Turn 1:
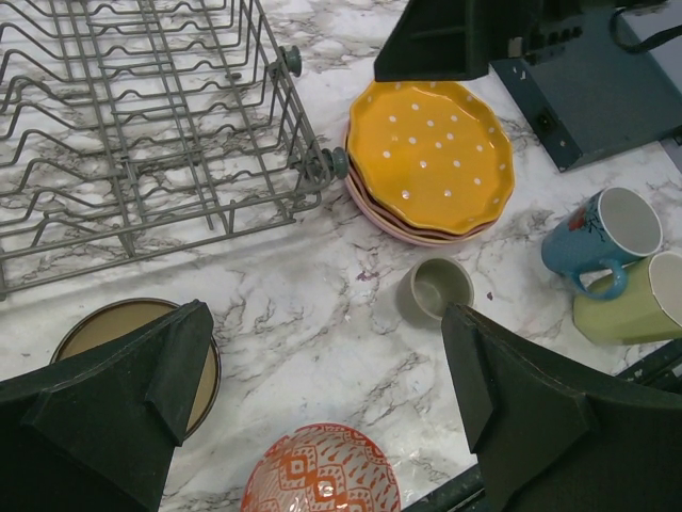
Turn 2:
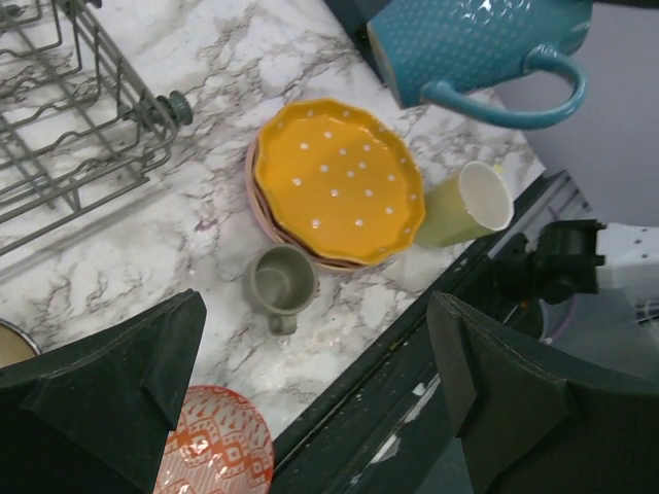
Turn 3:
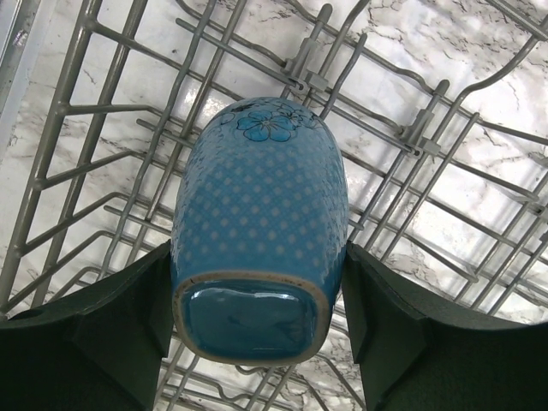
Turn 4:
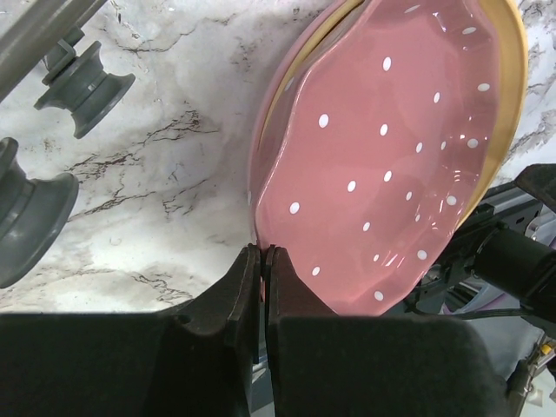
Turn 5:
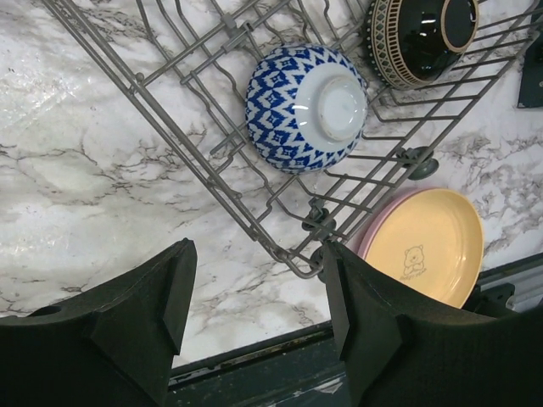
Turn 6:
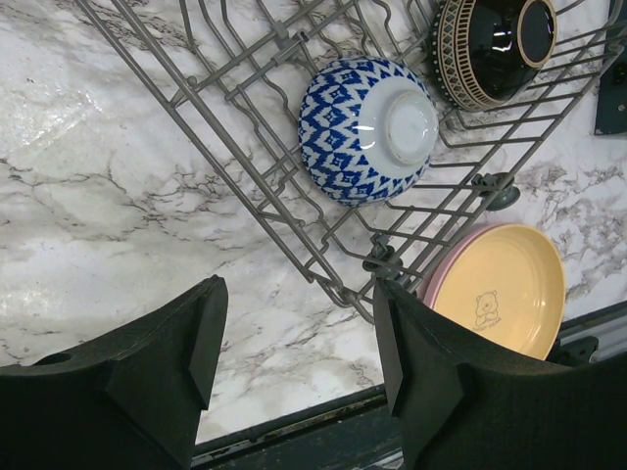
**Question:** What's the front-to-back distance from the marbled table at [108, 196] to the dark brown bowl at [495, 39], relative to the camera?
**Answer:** Approx. 2.0 inches

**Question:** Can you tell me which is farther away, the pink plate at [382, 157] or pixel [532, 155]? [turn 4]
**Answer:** Pixel [532, 155]

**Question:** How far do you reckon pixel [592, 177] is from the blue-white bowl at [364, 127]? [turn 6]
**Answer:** Approx. 16.7 inches

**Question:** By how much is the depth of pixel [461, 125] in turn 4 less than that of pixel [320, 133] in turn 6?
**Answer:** 1.5 inches

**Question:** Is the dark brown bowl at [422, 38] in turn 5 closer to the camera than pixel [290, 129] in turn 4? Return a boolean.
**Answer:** False

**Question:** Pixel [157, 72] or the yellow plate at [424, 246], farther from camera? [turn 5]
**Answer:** The yellow plate at [424, 246]

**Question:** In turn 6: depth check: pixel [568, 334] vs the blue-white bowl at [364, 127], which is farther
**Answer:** Pixel [568, 334]

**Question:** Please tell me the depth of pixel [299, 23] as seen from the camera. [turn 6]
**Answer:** Approx. 11.1 inches

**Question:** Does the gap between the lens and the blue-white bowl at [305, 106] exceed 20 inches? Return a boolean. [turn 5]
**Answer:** False

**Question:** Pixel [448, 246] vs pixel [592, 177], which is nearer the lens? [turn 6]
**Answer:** Pixel [448, 246]

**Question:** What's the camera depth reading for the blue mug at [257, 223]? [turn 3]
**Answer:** Approx. 4.3 inches

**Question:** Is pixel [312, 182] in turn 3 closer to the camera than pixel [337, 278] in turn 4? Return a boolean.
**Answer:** True

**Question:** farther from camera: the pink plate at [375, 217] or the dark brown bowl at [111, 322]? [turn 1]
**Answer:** The pink plate

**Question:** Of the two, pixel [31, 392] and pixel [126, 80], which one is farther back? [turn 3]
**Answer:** Pixel [126, 80]

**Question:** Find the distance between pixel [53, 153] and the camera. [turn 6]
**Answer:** Approx. 8.9 inches

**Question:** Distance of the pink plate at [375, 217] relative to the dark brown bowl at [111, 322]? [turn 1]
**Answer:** Approx. 10.0 inches

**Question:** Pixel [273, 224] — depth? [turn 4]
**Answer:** Approx. 6.4 inches

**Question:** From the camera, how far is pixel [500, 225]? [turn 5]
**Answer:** Approx. 20.9 inches

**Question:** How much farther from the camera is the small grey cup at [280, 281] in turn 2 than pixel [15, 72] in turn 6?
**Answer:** 8.3 inches

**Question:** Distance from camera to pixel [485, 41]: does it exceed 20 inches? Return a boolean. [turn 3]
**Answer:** False

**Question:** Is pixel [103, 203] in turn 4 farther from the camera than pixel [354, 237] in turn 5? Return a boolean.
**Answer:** False

